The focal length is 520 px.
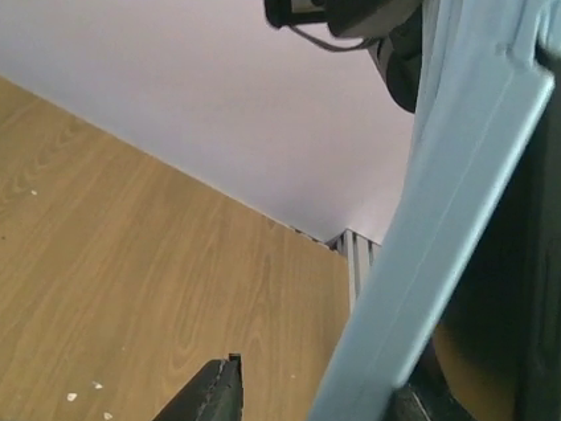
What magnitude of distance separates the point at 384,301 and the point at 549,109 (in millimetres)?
36

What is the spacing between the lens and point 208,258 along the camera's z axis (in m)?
0.60

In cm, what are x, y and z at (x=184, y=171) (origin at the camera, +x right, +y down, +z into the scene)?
(-13.1, -5.4, 72.1)

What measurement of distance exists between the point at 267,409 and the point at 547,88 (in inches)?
18.78

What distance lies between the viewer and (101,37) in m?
0.66

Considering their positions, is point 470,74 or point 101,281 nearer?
point 470,74

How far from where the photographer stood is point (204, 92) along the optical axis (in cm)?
69.1

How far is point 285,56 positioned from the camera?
65.7 centimetres

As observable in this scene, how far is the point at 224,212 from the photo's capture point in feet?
2.23

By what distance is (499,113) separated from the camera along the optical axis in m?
0.07

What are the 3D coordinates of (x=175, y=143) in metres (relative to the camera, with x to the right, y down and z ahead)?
(-0.147, -0.094, 0.738)

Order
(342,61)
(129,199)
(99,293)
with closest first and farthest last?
(99,293), (129,199), (342,61)

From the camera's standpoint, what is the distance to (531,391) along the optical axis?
83 mm

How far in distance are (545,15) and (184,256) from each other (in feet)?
1.78

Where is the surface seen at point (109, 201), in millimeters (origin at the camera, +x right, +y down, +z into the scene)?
(-189, -10, 583)

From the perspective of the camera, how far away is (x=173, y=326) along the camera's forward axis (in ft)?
1.67

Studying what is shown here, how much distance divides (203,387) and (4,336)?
39.7cm

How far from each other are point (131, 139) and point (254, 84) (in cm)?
18.6

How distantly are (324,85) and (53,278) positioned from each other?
0.40m

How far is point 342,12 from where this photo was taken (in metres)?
0.16

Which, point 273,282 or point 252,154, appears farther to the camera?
point 252,154

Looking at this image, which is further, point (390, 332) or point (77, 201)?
point (77, 201)

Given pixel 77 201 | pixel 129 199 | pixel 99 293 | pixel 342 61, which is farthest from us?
pixel 342 61
